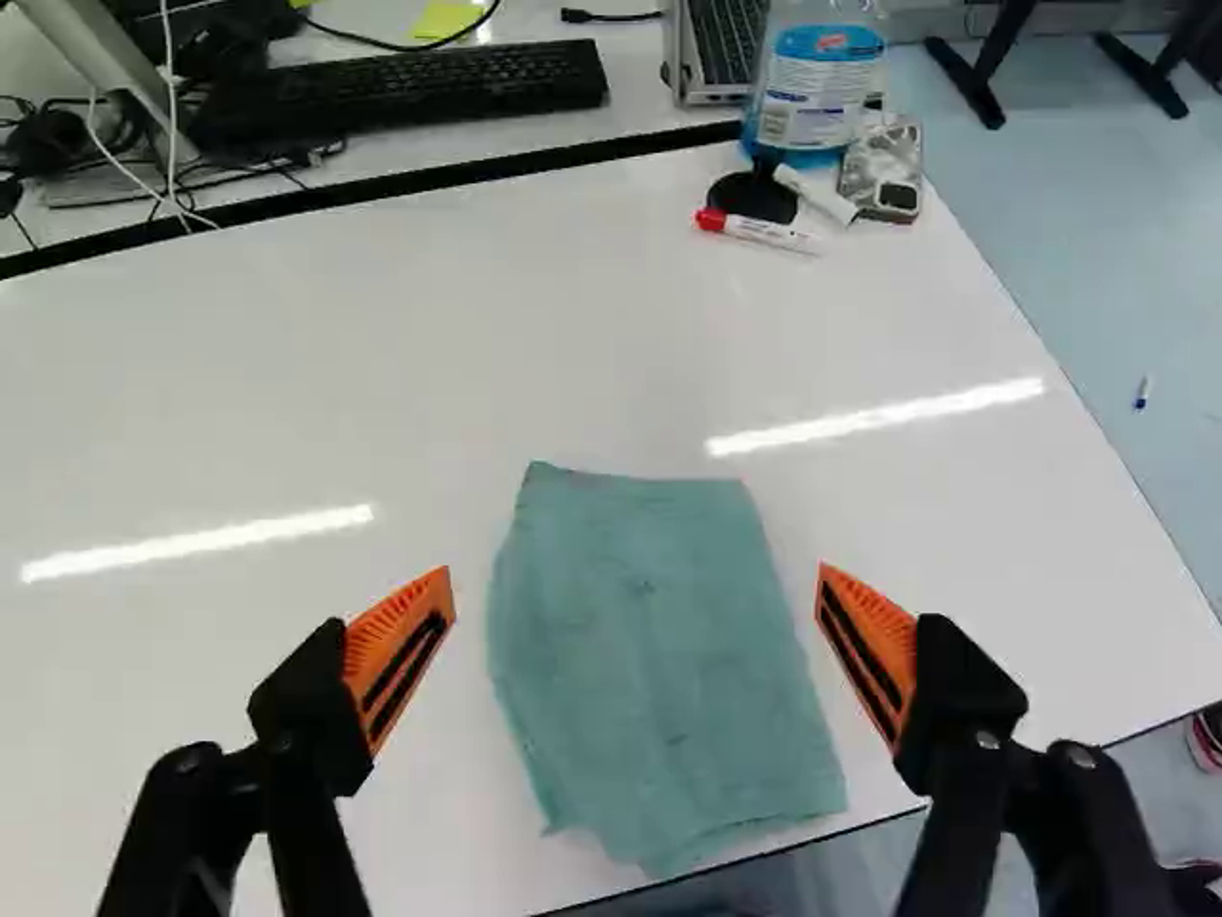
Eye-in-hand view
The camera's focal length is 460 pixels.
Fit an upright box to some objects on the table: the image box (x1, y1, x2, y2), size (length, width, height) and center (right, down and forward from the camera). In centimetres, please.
1. teal cloth: [489, 462, 846, 877], [22.4, 18.2, 3.6], [2.1, 10.9, 27.3] cm

